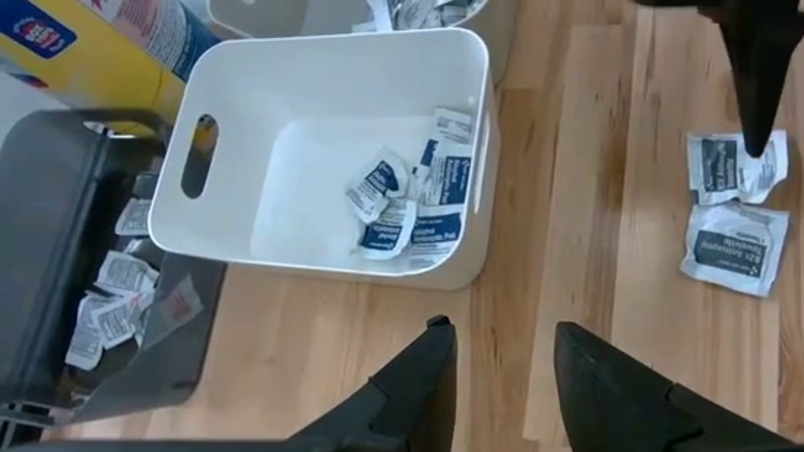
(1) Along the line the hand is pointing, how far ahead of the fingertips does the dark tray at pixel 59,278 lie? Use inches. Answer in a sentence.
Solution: In the pointing direction, the distance still to close between the jaws and the dark tray at pixel 59,278 is 9.4 inches.
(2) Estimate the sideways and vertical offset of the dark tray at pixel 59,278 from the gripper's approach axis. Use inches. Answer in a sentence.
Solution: It's 12.9 inches left and 3.0 inches down in the gripper's frame.
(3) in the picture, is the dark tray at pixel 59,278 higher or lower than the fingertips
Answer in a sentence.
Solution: The dark tray at pixel 59,278 is higher in the picture.
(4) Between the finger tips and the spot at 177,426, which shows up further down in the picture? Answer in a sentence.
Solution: In the picture, the spot at 177,426 appears further down.
